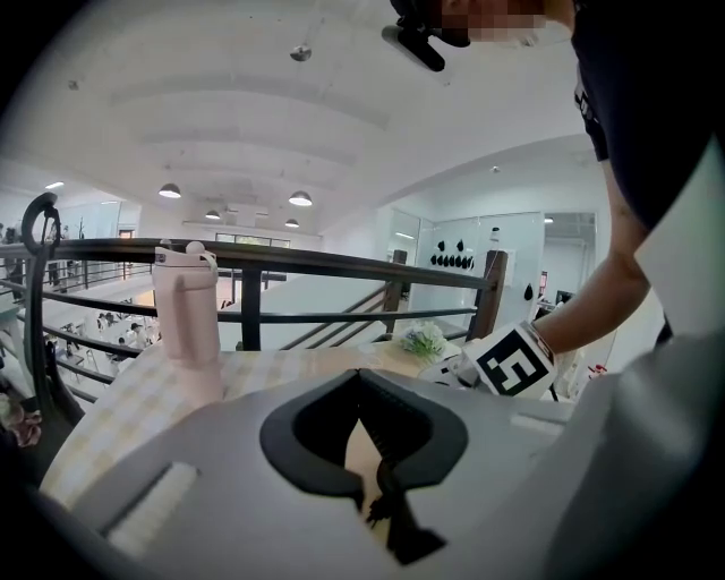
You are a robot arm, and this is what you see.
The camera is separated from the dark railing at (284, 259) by 513 millimetres.
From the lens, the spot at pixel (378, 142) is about 2910 millimetres away.
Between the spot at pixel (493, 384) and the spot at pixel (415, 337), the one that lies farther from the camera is the spot at pixel (415, 337).
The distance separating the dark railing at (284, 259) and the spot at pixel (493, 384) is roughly 563 millimetres.
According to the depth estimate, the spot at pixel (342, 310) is 2247 millimetres from the camera.
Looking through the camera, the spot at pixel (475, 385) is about 159 millimetres away.
